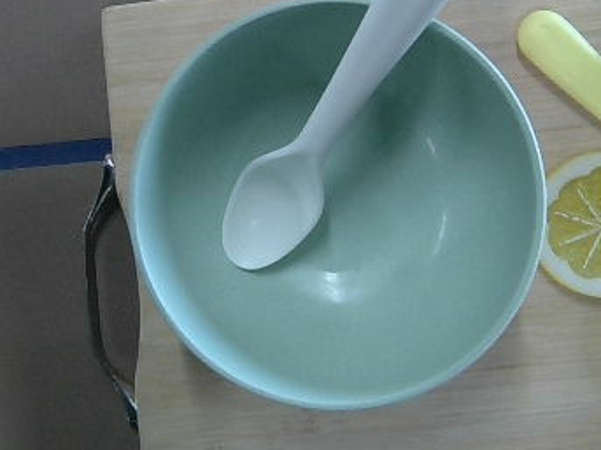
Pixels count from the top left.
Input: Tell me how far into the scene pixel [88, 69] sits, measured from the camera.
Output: I'd say 14 inches.
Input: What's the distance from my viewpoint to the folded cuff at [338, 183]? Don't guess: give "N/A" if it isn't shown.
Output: N/A
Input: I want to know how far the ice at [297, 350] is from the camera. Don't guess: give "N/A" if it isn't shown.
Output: N/A
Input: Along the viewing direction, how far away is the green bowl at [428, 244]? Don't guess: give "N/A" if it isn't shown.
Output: Close to 12 inches.
